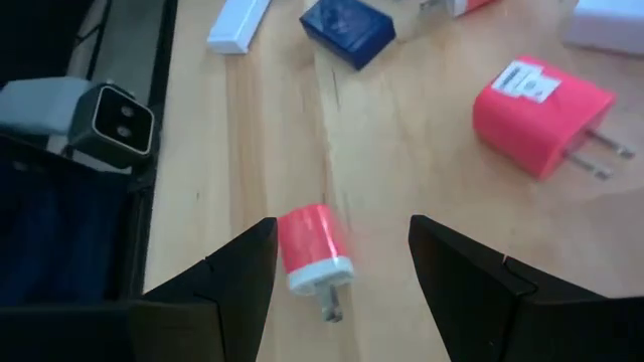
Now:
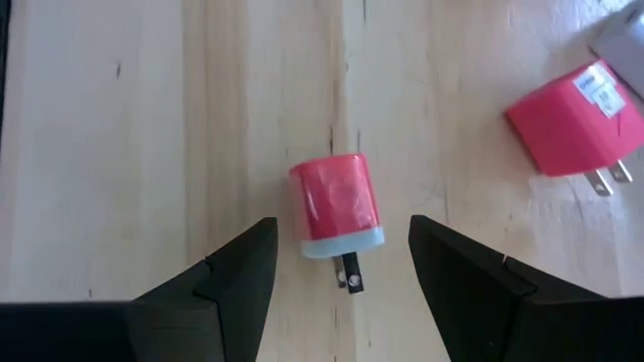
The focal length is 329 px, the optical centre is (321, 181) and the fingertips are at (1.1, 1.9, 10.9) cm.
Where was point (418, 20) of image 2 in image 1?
[381, 93]
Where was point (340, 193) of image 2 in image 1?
[312, 229]
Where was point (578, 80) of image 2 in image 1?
[496, 83]
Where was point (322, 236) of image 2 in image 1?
[297, 266]
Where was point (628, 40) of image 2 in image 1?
[583, 20]
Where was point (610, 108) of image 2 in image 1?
[540, 93]
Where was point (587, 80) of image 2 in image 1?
[505, 80]
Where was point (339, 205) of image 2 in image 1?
[307, 240]
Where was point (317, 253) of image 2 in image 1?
[296, 282]
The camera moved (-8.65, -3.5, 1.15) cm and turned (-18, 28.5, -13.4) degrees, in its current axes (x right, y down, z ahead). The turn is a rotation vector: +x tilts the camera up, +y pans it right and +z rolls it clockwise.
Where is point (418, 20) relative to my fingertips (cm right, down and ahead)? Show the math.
In image 1: (381, 93)
Lens distortion: small
Corrected for the turn = (381, 93) rotated by (18, -28.5, 13.4) degrees = (246, -37)
Disparity in x = 246 - 418 = -172 px
Pixels from centre = 246 - 321 = -75 px
Depth = (focal length * move right - pixels from centre * move ahead) / disparity = (329 * (-8.65) - (-75) * 1.15) / (-172) = (-2845.85 - (-86.25)) / (-172) = -2759.6 / (-172) = 16.0 cm
Right of the camera = (x - centre x) * depth / focal length = (418 - 321) * 16.0 / 329 = 4.7 cm
Down from the camera = (y - centre y) * depth / focal length = (20 - 181) * 16.0 / 329 = -7.8 cm
Offset = (right, down, depth) - fingertips = (4.7, -7.8, 16.0) - (1.1, 1.9, 10.9) = (3.6, -9.7, 5.1) cm
Between the fingers? no
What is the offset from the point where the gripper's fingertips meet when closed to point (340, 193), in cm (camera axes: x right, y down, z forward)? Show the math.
In image 1: (312, 229)
Lens distortion: small
Corrected for the turn = (312, 229) rotated by (18, -28.5, 13.4) degrees = (130, 97)
Disparity in x = 130 - 340 = -210 px
Pixels from centre = 130 - 321 = -191 px
Depth = (focal length * move right - pixels from centre * move ahead) / disparity = (329 * (-8.65) - (-191) * 1.15) / (-210) = (-2845.85 - (-219.65)) / (-210) = -2626.2 / (-210) = 12.5 cm
Right of the camera = (x - centre x) * depth / focal length = (340 - 321) * 12.5 / 329 = 0.7 cm
Down from the camera = (y - centre y) * depth / focal length = (193 - 181) * 12.5 / 329 = 0.5 cm
Offset = (right, down, depth) - fingertips = (0.7, 0.5, 12.5) - (1.1, 1.9, 10.9) = (-0.4, -1.4, 1.6) cm
Between the fingers? no
